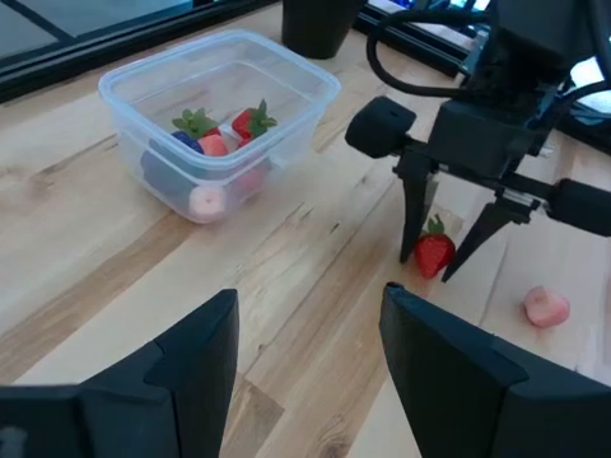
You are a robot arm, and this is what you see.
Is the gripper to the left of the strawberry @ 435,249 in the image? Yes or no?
yes

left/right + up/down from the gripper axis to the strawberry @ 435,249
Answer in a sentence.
The in-plane displacement from the gripper axis to the strawberry @ 435,249 amounts to 12.2 centimeters to the right and 6.8 centimeters down.

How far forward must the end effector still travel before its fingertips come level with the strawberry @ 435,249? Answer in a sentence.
Counting only the direction the gripper points, the strawberry @ 435,249 is ahead of the jaw tips by 20.6 centimeters.

